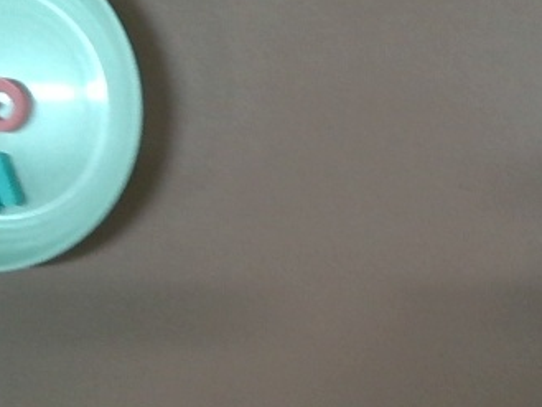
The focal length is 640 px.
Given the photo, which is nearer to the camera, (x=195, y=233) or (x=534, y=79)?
(x=534, y=79)

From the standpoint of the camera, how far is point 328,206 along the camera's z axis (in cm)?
38.7

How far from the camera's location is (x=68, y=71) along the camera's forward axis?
0.393 meters

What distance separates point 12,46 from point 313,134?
18.6 centimetres

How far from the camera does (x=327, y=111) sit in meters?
0.379

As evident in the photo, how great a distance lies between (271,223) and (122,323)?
116 mm

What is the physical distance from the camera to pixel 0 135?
406 millimetres

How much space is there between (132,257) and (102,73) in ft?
0.371

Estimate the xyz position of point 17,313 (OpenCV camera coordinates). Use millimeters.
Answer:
(-161, 71, 427)

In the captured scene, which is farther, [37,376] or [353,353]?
[37,376]

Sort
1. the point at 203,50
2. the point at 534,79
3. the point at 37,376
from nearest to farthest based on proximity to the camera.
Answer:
the point at 534,79 → the point at 203,50 → the point at 37,376

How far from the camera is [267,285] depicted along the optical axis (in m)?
0.399

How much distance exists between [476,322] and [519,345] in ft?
0.101

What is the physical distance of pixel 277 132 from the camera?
0.385m

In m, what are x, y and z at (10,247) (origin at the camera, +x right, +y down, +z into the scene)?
(-0.157, 0.027, 0.406)

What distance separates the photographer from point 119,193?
15.97 inches

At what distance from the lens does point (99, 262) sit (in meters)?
0.413

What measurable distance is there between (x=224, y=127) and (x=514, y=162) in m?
0.174

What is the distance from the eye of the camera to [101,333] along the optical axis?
0.419m

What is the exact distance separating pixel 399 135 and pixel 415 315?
11.1 cm

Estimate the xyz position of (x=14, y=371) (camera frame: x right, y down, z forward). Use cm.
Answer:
(-16.5, 10.9, 43.2)

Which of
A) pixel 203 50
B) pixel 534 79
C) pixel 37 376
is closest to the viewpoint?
pixel 534 79

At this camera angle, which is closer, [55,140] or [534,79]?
[534,79]
